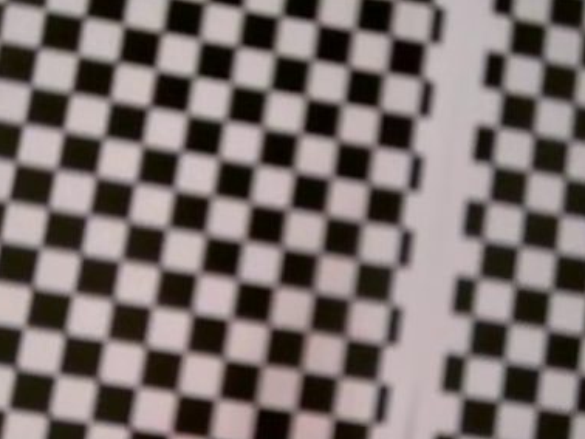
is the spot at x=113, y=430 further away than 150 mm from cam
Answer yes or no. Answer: no
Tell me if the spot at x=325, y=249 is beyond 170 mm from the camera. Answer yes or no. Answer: no
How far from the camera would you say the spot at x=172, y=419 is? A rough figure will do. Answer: about 98 mm
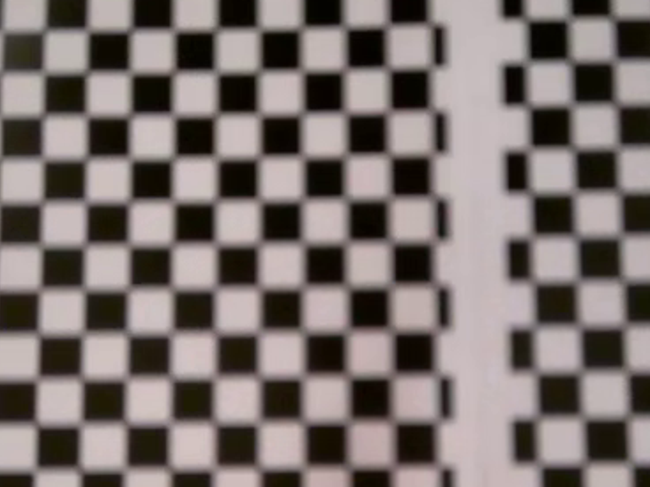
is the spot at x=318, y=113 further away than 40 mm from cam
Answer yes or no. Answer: yes
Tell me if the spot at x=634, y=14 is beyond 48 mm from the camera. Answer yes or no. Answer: yes
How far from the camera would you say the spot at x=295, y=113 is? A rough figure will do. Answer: about 104 mm
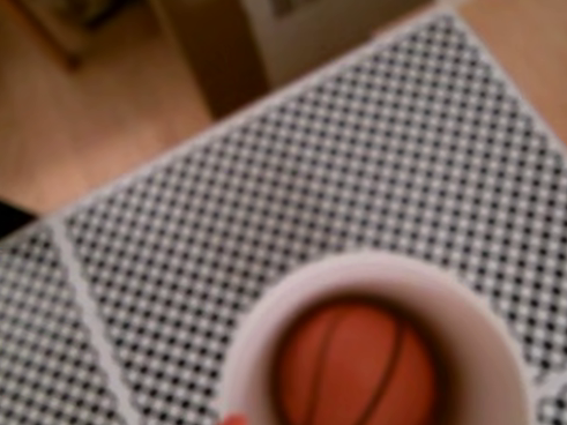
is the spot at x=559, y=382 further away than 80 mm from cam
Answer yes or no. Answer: yes
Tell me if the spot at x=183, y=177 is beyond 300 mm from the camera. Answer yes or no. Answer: no
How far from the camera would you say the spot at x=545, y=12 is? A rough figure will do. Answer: about 246 mm
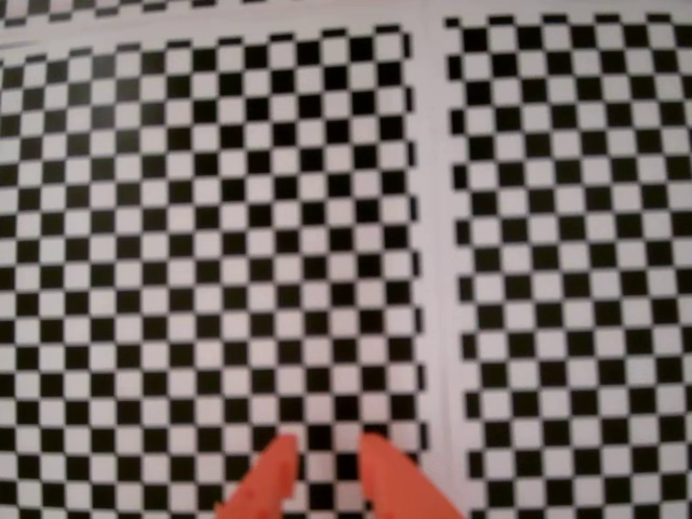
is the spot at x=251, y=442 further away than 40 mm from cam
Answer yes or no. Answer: yes
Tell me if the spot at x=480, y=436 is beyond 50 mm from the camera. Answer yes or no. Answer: yes
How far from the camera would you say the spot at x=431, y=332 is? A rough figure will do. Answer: about 98 mm
